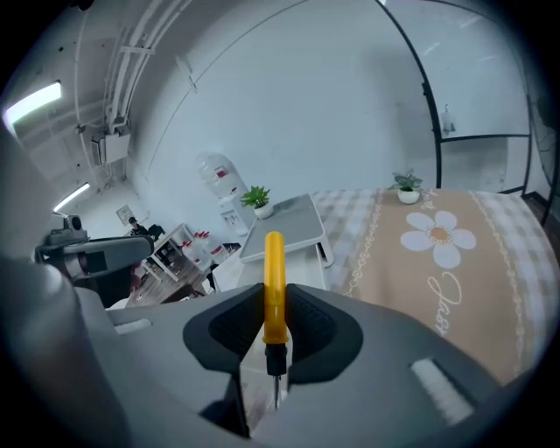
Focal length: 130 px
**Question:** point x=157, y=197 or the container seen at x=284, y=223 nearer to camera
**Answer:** Closer: the container seen at x=284, y=223

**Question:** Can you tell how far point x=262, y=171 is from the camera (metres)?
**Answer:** I'd estimate 1.177 m.

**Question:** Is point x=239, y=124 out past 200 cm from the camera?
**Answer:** no

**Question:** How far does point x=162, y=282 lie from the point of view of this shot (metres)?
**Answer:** Roughly 2.309 m.

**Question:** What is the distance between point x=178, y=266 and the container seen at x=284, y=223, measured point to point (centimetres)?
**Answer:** 337.6 cm

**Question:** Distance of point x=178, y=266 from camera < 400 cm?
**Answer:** yes

